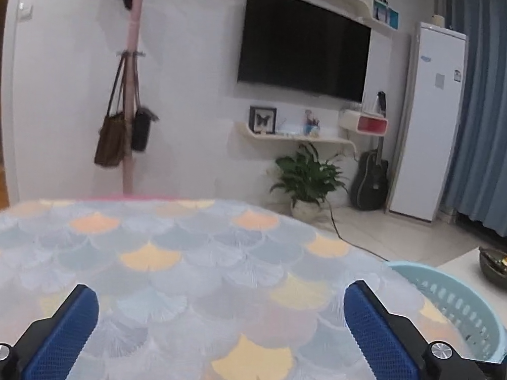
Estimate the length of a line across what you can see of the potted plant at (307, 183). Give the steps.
Real span ≈ 42.8 cm
Edges: (279, 157), (325, 200)
Span in the image = √((325 − 279)² + (200 − 157)²) = 63 px
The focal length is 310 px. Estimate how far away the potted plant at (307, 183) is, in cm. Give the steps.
Depth = focal length × real span / span in the image = 310 × 42.8 / 63 = 210.6 cm
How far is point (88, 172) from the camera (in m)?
1.648
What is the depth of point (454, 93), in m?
1.910
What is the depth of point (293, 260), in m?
0.316
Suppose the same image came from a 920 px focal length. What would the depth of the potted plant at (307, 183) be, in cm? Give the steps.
Depth = focal length × real span / span in the image = 920 × 42.8 / 63 = 625.0 cm
